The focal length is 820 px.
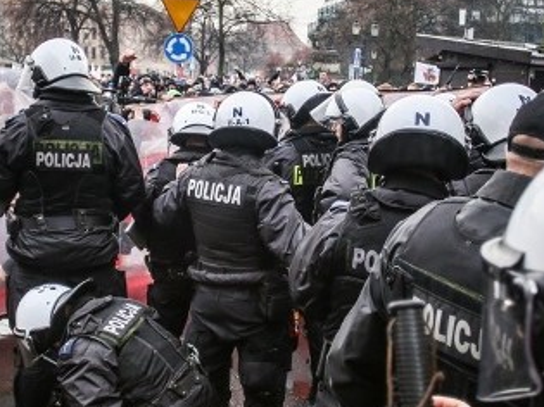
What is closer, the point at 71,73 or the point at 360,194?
the point at 360,194

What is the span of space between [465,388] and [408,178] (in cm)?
128

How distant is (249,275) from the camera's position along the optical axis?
421cm

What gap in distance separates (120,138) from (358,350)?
9.62 ft

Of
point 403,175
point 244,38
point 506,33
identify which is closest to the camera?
point 403,175

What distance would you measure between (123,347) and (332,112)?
2.87m

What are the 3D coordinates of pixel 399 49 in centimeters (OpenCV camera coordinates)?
(612, -746, 4112)

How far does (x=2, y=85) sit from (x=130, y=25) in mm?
36301

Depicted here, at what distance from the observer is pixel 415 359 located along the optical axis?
1.06 meters

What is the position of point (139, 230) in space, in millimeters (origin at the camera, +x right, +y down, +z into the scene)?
(-824, 165, 5040)

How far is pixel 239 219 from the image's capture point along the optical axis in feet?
13.8

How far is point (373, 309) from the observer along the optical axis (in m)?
2.19

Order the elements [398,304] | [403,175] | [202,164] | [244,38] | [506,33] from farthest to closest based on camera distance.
[506,33] > [244,38] > [202,164] > [403,175] > [398,304]

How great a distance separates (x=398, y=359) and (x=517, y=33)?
59.6 meters

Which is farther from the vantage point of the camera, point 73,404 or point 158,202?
point 158,202

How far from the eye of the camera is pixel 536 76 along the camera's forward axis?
837 inches

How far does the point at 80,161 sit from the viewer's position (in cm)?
464

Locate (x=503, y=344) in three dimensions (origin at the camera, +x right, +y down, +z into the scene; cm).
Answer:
(32, 20, 118)

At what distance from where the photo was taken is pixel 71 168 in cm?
464

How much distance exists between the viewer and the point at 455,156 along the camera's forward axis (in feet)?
10.6

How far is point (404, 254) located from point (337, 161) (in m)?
2.82

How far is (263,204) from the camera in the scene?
164 inches

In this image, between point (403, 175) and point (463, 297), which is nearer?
point (463, 297)
